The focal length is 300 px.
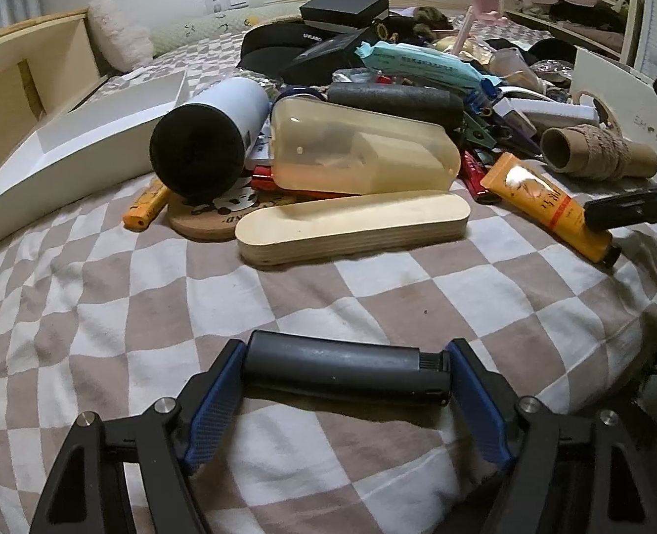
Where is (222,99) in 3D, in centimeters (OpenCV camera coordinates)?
(-7.1, -11.0, 17.0)

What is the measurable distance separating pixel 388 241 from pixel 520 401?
104 mm

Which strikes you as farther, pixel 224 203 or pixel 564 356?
pixel 224 203

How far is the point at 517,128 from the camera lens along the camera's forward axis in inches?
8.62

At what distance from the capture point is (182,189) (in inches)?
7.23

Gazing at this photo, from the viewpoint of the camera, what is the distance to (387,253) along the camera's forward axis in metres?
0.155

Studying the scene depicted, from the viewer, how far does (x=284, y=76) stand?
32.4cm

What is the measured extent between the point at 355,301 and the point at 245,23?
1.185 metres

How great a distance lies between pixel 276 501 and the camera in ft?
0.273

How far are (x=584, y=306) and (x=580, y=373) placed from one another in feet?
0.131

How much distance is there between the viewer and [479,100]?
219 mm

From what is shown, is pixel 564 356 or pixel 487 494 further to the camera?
pixel 564 356

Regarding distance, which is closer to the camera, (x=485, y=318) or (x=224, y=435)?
(x=224, y=435)

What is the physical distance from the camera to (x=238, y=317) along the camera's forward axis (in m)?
0.131

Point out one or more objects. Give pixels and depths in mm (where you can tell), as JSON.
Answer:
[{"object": "dark grey cylinder", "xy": [345, 365], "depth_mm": 103}, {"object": "white container", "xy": [75, 147]}]

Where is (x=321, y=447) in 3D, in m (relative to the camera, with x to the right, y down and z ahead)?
(-0.003, 0.065, 0.096)

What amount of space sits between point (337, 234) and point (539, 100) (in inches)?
11.39

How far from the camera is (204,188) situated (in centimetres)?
18.6
